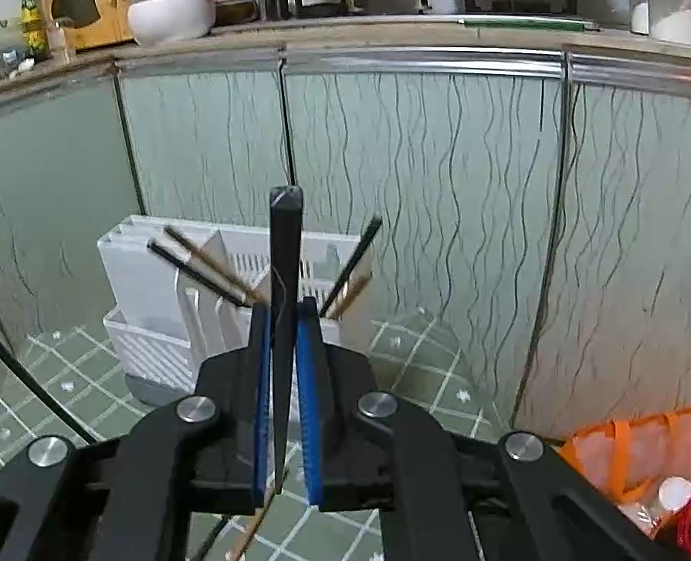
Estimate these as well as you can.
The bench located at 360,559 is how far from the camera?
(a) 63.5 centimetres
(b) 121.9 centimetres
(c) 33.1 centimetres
(c) 33.1 centimetres
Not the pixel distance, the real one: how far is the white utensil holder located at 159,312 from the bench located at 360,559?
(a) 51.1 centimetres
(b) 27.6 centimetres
(b) 27.6 centimetres
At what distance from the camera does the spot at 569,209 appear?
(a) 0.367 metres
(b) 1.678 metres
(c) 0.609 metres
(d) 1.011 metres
(c) 0.609 metres
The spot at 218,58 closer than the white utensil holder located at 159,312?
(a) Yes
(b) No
(b) No
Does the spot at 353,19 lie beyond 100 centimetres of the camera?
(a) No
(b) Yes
(a) No
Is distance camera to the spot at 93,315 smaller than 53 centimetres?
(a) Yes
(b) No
(b) No
